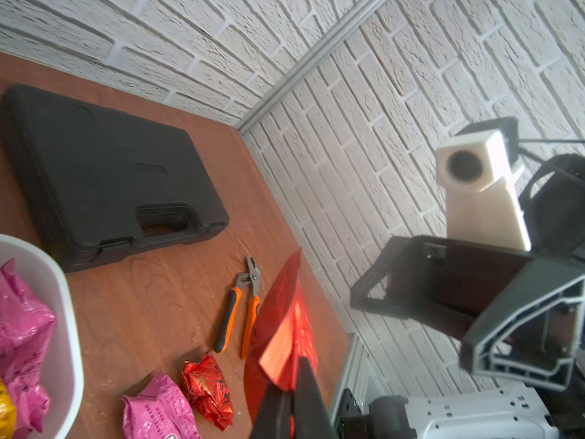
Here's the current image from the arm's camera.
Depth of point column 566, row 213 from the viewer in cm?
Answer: 19.5
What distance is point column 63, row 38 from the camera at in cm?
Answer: 36.7
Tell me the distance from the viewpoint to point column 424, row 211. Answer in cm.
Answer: 64.0
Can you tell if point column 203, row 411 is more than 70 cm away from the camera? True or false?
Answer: False.
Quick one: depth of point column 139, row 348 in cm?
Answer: 28.1
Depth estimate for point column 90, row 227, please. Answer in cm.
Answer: 24.3
